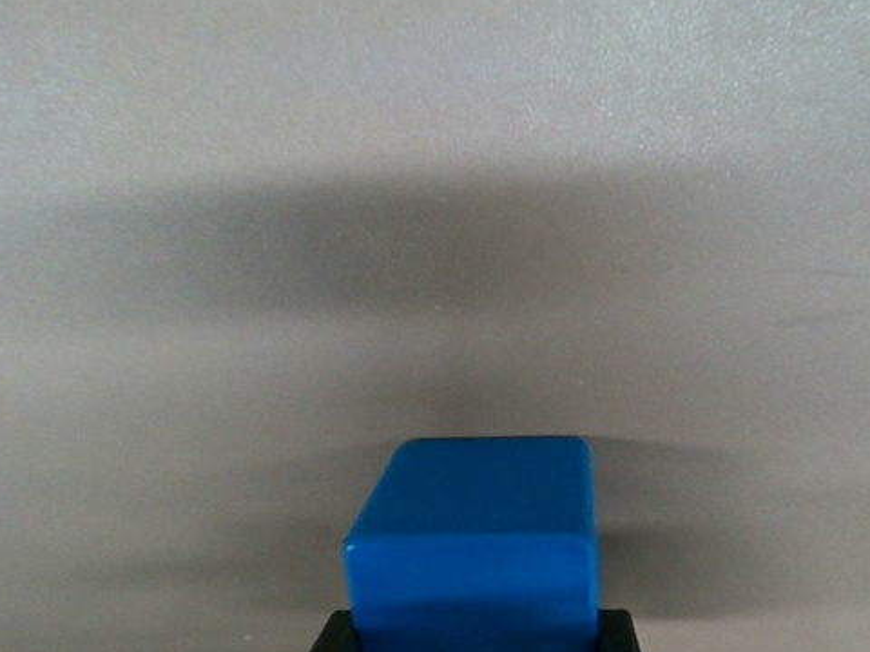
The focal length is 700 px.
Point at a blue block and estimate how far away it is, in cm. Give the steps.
Pixel: (472, 547)
Edges: (350, 586), (597, 586)
Apparent size = 597 - 350 = 247 px
Physical size: about 4.9 cm
Distance from the camera = focal length * physical size / apparent size = 700 * 4.9 / 247 = 13.9 cm
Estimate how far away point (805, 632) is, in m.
0.189
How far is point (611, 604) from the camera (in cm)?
19.0
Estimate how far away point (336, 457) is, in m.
0.181
